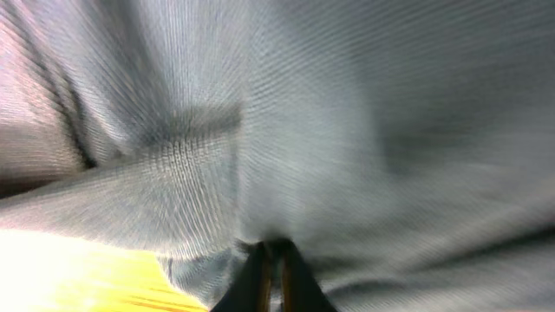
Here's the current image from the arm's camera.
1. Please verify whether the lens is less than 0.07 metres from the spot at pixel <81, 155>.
no
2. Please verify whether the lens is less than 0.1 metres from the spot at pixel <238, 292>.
yes
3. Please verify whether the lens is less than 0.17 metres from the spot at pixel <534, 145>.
yes
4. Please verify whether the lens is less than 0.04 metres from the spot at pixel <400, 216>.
no
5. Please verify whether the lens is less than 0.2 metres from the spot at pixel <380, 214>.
yes
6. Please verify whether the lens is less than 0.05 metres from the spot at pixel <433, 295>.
no
